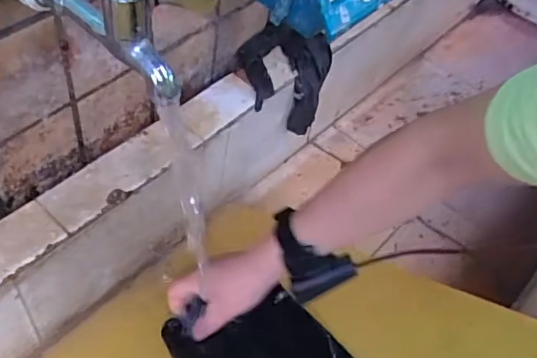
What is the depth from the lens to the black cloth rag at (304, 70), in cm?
70.6
